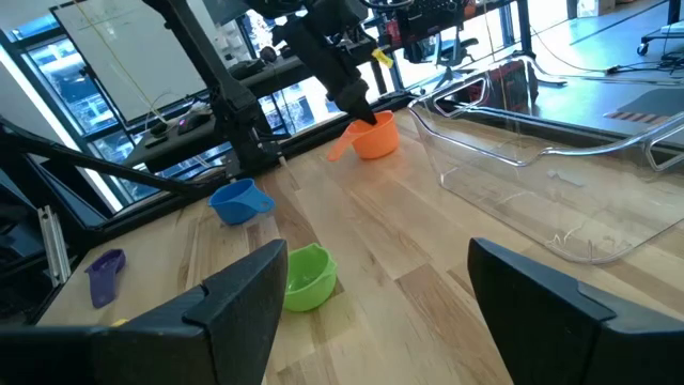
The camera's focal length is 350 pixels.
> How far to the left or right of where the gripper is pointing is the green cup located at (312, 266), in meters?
Best guess: 0.048 meters to the left.
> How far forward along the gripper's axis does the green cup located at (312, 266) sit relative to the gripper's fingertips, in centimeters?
21.4 centimeters ahead.
